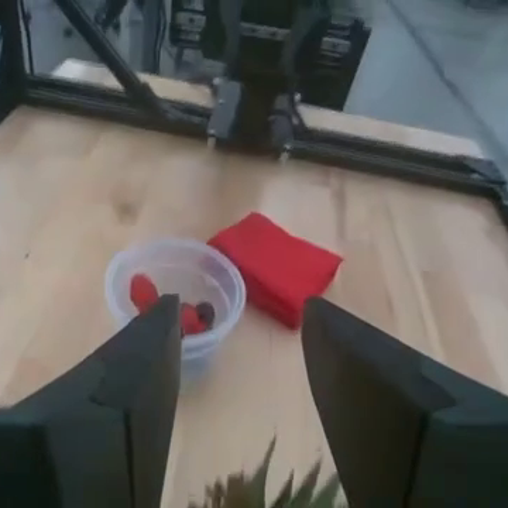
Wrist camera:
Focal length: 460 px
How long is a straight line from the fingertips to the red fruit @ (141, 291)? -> around 276 millimeters
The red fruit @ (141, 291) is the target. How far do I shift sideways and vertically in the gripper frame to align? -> 55 millimeters left; 108 millimeters down
